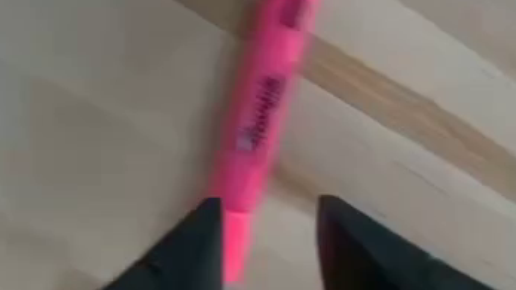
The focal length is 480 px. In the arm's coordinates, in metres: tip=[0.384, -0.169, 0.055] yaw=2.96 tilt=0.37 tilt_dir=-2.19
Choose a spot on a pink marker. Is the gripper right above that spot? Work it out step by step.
Pink marker: pixel (262, 110)
Spot straight below the gripper: (232, 183)
Error right in the image: about 0.010 m
Error up in the image: about 0.025 m
Image right, in the arm's axes = (cos(yaw), sin(yaw)) = (cos(2.96), sin(2.96)) = (-0.984, 0.181)
Image up, in the arm's axes = (-sin(yaw), cos(yaw)) = (-0.181, -0.984)
Move = error right * image right + error up * image up = 0.010 * (-0.984, 0.181) + 0.025 * (-0.181, -0.984) = (-0.014, -0.023) m
Target = tip + move = (0.384, -0.169) + (-0.014, -0.023) = (0.370, -0.192) m
Distance to move = sqrt((-0.014)^2 + (-0.023)^2) = 0.027 m
Lined up (within 0.02 m)? 0.027 >= 0.02, so no
